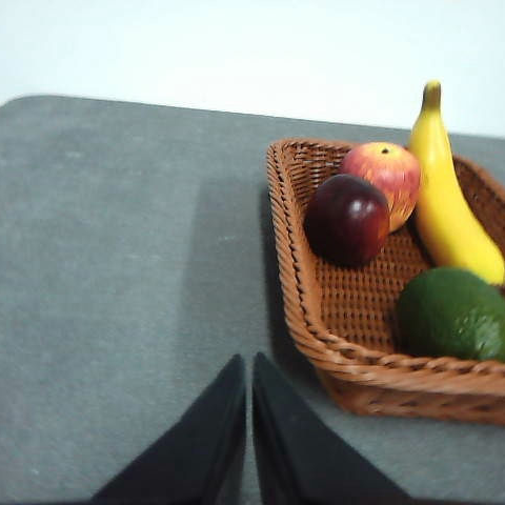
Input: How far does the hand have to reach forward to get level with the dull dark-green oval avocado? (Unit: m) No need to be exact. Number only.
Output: 0.11
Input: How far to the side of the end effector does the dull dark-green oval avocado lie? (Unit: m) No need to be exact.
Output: 0.11 right
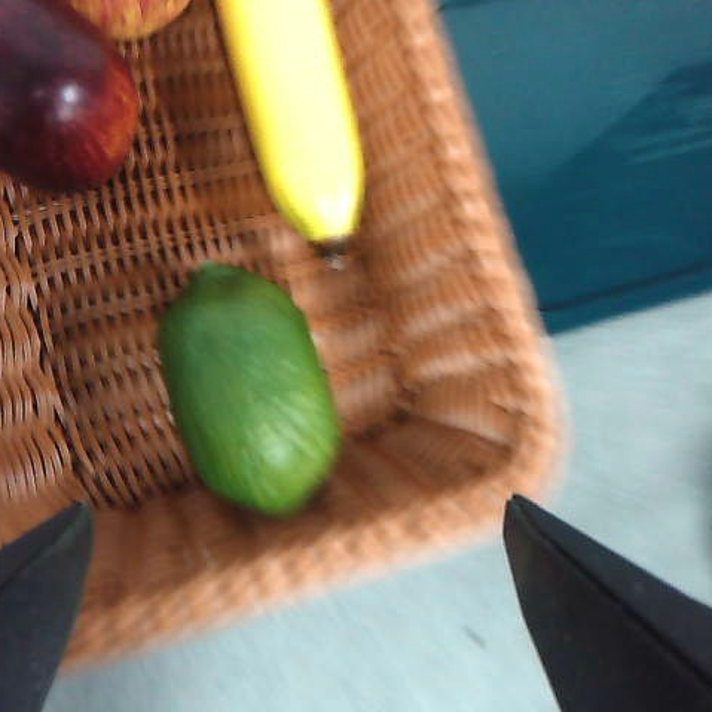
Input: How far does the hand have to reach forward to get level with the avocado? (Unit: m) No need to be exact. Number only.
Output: 0.08
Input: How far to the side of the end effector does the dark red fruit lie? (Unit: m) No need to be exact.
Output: 0.08 left
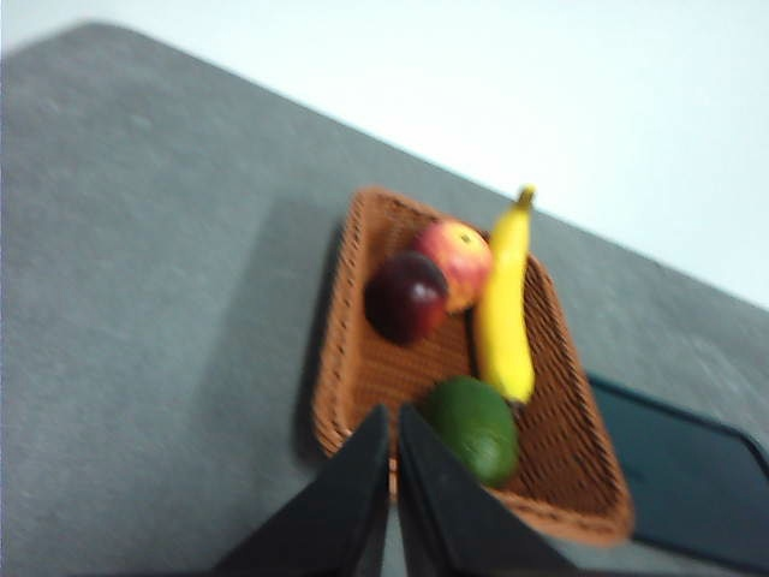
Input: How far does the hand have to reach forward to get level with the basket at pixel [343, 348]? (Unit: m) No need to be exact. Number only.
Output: 0.17
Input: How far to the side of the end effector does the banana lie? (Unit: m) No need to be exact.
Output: 0.09 right
